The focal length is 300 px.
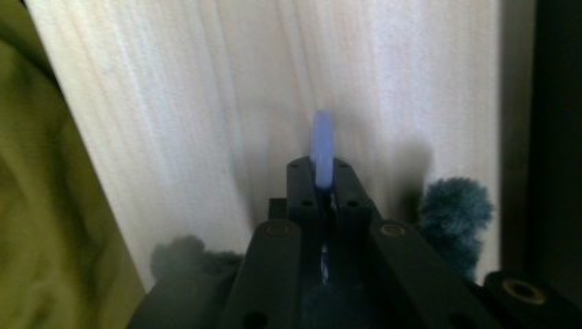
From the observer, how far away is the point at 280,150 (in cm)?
10.7

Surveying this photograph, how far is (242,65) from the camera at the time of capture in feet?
0.325

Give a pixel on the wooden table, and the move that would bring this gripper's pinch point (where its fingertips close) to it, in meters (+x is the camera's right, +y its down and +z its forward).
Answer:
(206, 103), offset (-0.038, -0.028, -0.008)

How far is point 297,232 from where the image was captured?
0.069 meters

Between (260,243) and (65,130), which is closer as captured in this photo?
(260,243)

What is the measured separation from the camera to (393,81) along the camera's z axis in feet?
0.314

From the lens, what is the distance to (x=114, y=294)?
0.690 ft

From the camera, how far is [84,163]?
0.173m

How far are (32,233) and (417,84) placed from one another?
21.8 centimetres

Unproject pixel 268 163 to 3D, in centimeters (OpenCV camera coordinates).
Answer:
(-0.8, 0.0, 11.0)

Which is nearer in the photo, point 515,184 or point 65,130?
point 515,184

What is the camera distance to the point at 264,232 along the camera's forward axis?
7.0 centimetres

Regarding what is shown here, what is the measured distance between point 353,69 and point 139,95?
0.075 metres

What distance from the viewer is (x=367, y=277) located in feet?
0.244

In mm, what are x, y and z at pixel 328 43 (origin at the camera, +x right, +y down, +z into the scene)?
(12, -38, 94)

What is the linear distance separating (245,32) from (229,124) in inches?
1.22

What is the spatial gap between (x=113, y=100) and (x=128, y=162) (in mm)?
24

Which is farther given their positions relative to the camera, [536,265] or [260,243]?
[536,265]
